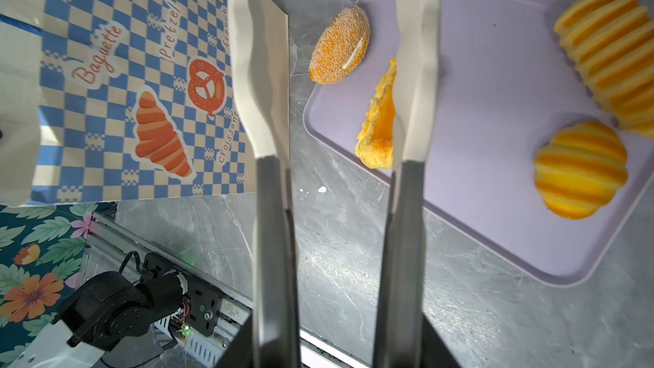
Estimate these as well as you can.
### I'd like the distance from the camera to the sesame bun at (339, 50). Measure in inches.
13.1 in

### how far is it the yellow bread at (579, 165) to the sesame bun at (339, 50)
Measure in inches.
10.9 in

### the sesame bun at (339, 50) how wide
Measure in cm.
6.0 cm

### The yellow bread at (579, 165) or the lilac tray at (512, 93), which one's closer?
the yellow bread

